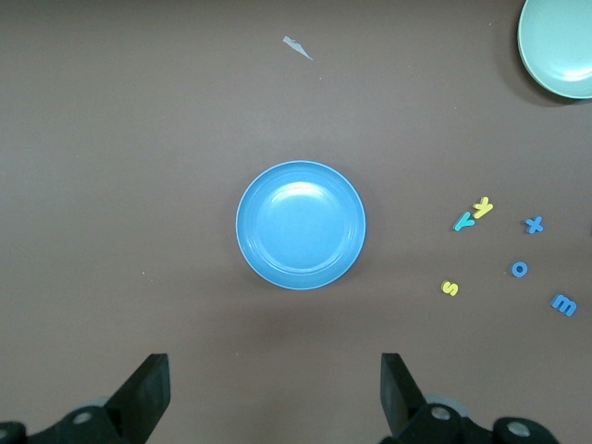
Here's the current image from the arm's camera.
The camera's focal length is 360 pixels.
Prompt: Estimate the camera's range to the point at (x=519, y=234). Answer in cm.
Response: 57.1 cm

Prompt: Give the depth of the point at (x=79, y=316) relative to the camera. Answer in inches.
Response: 23.1 in

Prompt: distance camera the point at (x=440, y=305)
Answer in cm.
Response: 58.3 cm

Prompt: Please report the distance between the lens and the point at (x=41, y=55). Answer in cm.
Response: 54.7 cm

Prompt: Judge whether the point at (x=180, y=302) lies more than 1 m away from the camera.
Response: no

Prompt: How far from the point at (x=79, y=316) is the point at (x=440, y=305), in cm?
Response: 59.5 cm

